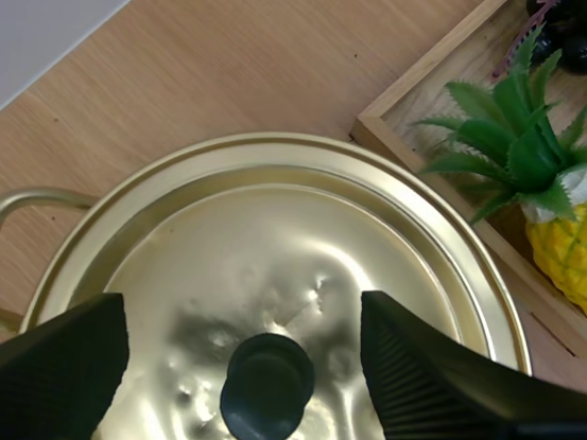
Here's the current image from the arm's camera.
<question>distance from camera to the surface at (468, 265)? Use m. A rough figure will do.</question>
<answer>0.14 meters</answer>
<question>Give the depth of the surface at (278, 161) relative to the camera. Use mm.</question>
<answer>146 millimeters</answer>
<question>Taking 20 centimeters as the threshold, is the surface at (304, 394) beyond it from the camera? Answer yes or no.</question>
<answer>no</answer>
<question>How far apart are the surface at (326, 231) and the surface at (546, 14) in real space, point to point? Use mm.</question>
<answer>153 millimeters</answer>
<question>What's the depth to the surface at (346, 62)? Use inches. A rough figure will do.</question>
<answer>9 inches</answer>
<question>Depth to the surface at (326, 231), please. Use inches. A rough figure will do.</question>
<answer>6 inches</answer>
